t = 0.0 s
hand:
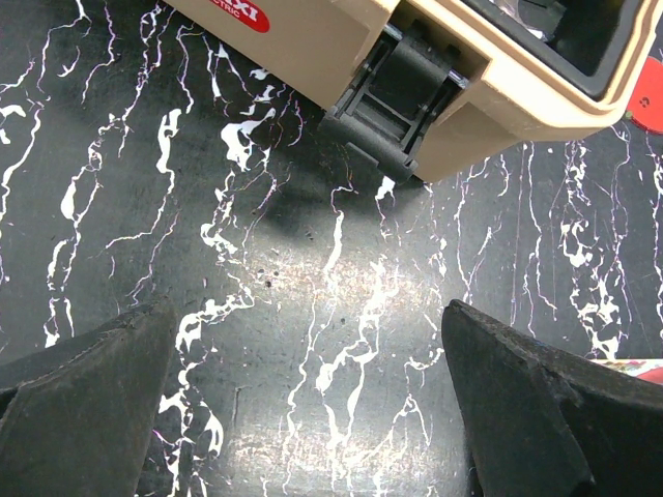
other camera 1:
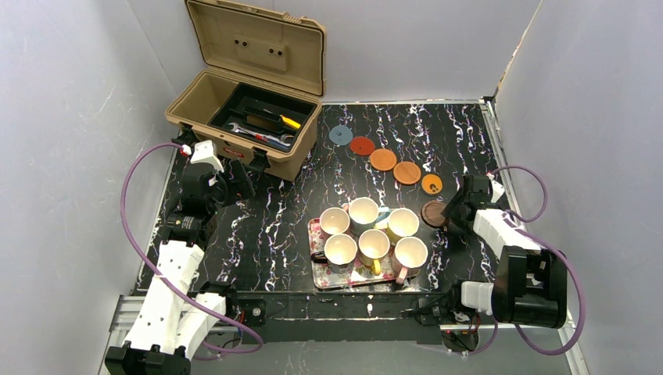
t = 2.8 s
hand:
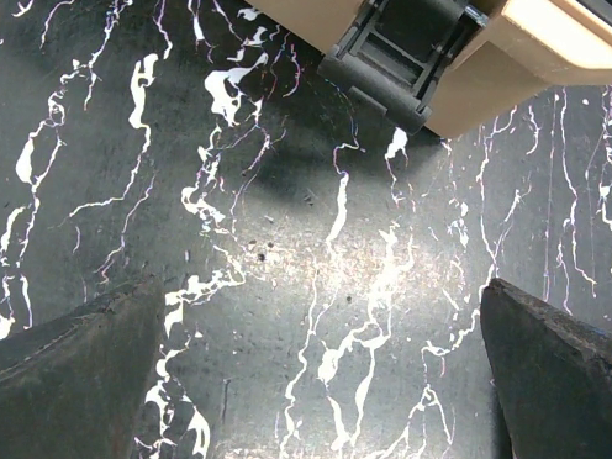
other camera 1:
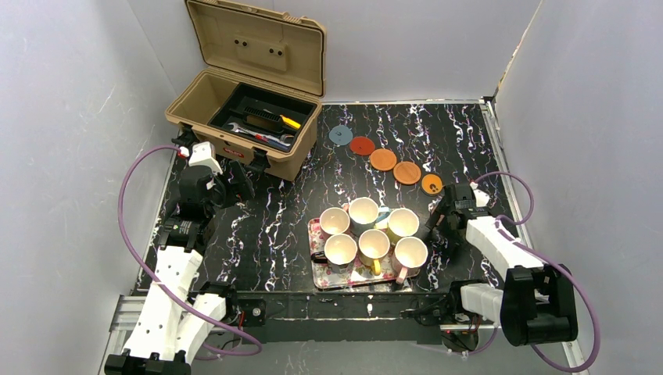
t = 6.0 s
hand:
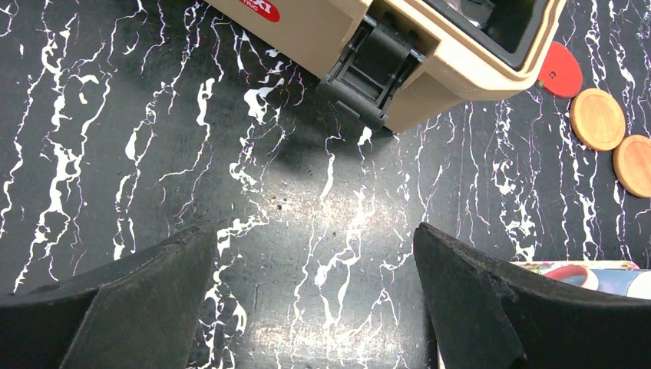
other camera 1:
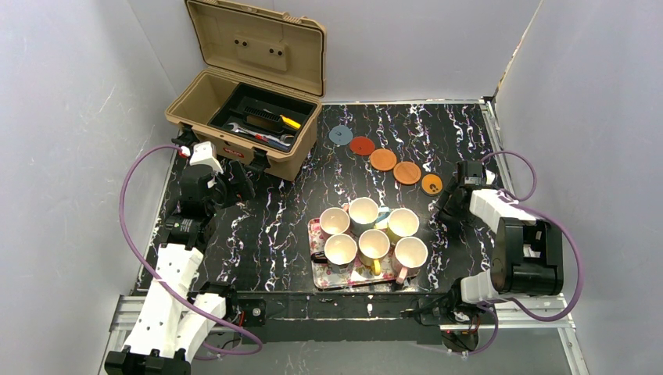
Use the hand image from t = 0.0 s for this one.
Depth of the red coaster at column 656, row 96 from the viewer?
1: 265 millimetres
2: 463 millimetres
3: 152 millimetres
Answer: 2
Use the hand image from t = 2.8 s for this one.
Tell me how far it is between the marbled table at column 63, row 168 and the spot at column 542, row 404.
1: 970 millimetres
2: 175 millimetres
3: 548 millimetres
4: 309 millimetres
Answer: 4
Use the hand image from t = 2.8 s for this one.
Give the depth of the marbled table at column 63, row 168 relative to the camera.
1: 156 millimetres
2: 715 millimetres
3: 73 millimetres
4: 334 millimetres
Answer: 4
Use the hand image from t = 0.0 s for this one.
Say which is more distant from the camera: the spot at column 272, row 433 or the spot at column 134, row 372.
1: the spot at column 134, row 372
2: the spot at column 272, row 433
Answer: 2
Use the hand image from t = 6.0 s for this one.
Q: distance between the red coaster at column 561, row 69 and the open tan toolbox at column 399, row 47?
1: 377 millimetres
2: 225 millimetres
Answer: 1
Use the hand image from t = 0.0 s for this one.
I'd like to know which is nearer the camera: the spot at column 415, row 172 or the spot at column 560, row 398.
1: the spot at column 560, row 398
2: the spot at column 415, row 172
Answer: 1
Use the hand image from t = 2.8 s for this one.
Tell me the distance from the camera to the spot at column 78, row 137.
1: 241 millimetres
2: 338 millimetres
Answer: 2
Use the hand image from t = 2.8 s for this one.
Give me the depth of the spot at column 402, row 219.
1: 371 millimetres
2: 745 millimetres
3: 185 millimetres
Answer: 1
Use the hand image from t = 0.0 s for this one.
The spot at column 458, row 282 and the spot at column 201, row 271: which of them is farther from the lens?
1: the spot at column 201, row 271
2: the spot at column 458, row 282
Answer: 2
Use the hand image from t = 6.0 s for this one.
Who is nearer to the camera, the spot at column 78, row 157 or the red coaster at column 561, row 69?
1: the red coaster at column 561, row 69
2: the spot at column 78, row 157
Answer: 2
